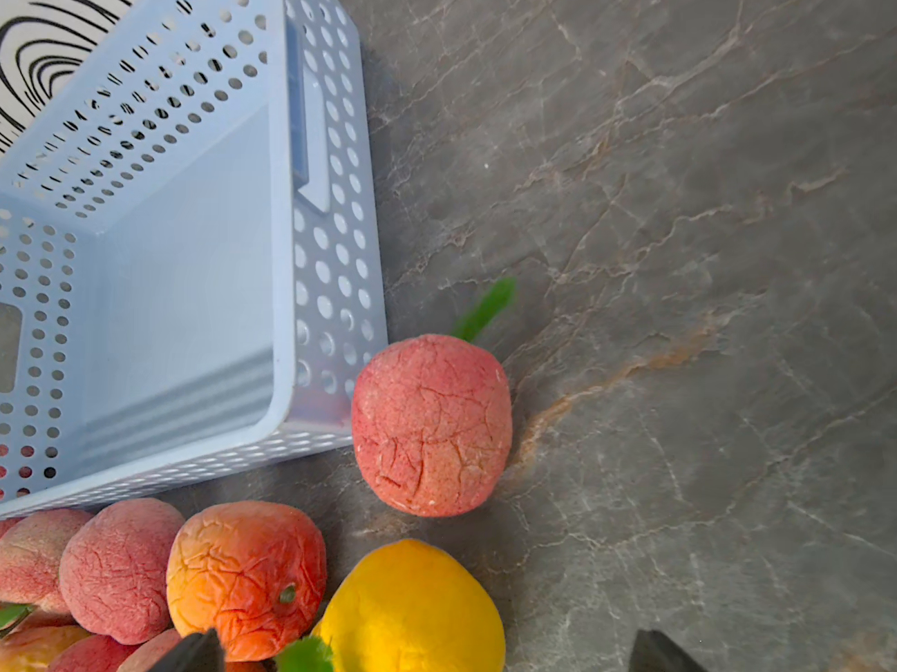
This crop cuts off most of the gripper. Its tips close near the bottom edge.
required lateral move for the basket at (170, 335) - left
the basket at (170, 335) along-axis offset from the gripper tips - 253 millimeters
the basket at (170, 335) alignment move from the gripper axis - 188 millimeters left, then 30 millimeters down
